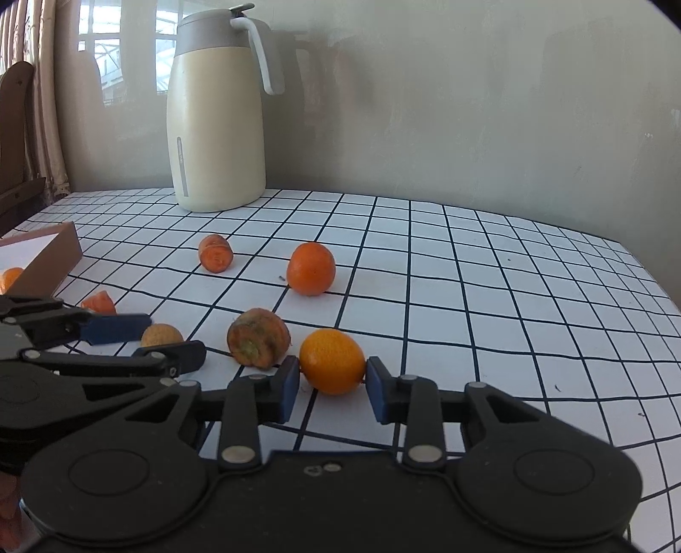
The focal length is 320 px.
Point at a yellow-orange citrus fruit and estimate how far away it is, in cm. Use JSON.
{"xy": [332, 360], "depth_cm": 13.8}
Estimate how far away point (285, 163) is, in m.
0.475
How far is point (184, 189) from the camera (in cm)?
36.8
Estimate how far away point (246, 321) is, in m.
0.176
